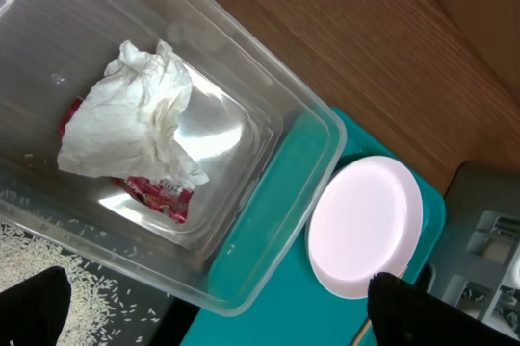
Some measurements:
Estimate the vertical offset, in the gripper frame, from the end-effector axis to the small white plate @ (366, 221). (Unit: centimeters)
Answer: 16.8 centimeters down
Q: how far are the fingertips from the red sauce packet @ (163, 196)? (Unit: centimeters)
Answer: approx. 18.7 centimeters
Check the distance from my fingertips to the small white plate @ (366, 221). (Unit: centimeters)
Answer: approx. 37.6 centimeters
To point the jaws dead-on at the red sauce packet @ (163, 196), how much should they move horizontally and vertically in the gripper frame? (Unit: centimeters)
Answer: 5.1 centimeters left, then 6.7 centimeters down
